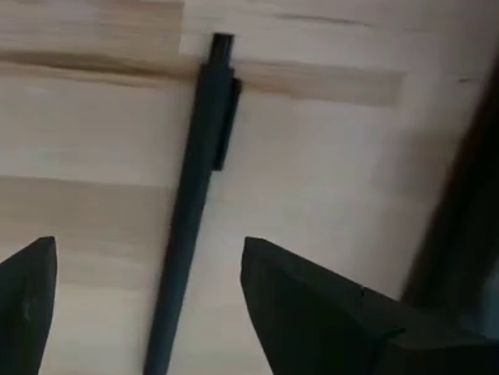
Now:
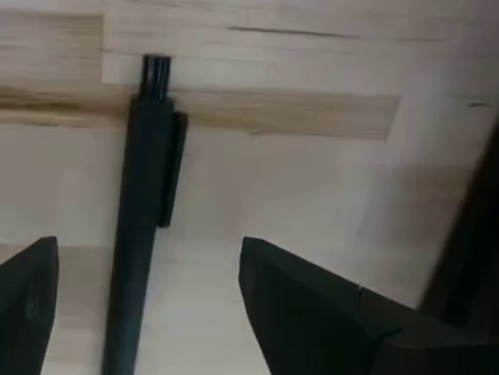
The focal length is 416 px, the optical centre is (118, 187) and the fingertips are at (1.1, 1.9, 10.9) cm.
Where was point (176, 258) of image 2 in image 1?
[226, 200]
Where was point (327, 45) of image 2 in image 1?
[351, 31]
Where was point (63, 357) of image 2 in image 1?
[124, 285]
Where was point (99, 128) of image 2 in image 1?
[173, 89]
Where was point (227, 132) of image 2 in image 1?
[271, 96]
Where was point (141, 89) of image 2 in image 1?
[210, 59]
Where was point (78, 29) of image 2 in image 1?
[162, 13]
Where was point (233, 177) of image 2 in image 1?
[274, 133]
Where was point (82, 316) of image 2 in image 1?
[147, 247]
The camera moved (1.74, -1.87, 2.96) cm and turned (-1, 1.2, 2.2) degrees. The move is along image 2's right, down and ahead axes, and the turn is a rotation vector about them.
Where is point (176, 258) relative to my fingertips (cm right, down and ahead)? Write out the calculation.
Match in image 1: (226, 200)
Lens distortion: small
Corrected for the turn = (226, 200) rotated by (1, -1.2, -2.2) degrees = (217, 189)
Disparity in y = 189 − 258 = -69 px
Pixels from centre = 189 − 187 = 2 px
Depth = (focal length × move down − pixels from centre × move ahead) / disparity = (416 × (-1.87) − 2 × 2.96) / (-69) = (-777.92 − 5.92) / (-69) = -783.84 / (-69) = 11.4 cm
Right of the camera = (x − centre x) × depth / focal length = (176 − 118) × 11.4 / 416 = 1.6 cm
Down from the camera = (y − centre y) × depth / focal length = (258 − 187) × 11.4 / 416 = 1.9 cm
From the fingertips = (right, down, depth) − fingertips = (1.6, 1.9, 11.4) − (1.1, 1.9, 10.9) = (0.5, 0.0, 0.5) cm
Is that point where the fingertips would close? yes
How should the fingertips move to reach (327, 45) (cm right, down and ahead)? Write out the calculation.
Match in image 1: (351, 31)
Lens distortion: small
Corrected for the turn = (351, 31) rotated by (1, -1.2, -2.2) degrees = (335, 16)
Disparity in y = 16 − 45 = -29 px
Pixels from centre = 16 − 187 = -171 px
Depth = (focal length × move down − pixels from centre × move ahead) / disparity = (416 × (-1.87) − (-171) × 2.96) / (-29) = (-777.92 − (-506.16)) / (-29) = -271.76 / (-29) = 9.4 cm
Right of the camera = (x − centre x) × depth / focal length = (327 − 118) × 9.4 / 416 = 4.7 cm
Down from the camera = (y − centre y) × depth / focal length = (45 − 187) × 9.4 / 416 = -3.2 cm
From the fingertips = (right, down, depth) − fingertips = (4.7, -3.2, 9.4) − (1.1, 1.9, 10.9) = (3.6, -5.1, -1.5) cm
Is that point where the fingertips would close? no
